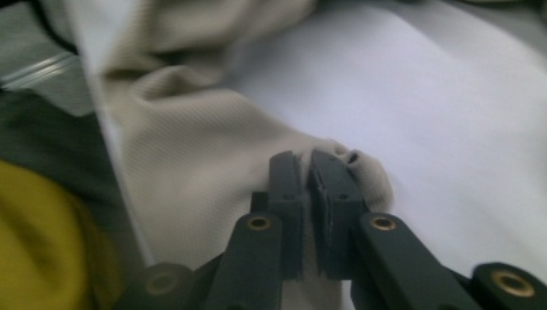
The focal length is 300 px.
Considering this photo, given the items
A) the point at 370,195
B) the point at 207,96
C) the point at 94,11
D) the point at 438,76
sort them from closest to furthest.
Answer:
the point at 370,195 → the point at 207,96 → the point at 438,76 → the point at 94,11

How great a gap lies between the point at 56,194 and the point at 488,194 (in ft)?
0.760

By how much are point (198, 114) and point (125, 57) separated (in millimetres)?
51

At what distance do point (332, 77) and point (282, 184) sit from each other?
7.7 cm

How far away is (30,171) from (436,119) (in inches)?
9.59

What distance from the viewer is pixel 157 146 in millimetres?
101

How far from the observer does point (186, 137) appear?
10.4 centimetres

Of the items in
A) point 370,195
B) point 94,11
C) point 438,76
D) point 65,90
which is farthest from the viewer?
point 65,90

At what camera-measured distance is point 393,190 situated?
0.325 feet

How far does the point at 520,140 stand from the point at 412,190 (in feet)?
0.174

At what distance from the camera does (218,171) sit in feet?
0.324

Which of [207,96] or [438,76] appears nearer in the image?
[207,96]

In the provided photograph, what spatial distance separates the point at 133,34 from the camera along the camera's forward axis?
0.128 metres

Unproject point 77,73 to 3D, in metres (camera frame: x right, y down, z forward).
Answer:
(-0.762, -0.317, 1.148)

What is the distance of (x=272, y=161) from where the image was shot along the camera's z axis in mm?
94

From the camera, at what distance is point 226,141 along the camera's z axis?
107mm

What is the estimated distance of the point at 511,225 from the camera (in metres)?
0.105

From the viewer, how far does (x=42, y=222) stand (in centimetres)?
16.5

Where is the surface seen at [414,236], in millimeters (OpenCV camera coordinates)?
(31, 18, 64)

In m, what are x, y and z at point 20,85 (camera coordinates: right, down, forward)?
(-0.964, -0.264, 1.126)

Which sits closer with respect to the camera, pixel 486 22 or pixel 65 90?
pixel 486 22

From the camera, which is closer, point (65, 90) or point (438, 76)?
point (438, 76)

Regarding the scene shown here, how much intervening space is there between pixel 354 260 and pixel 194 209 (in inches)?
1.98
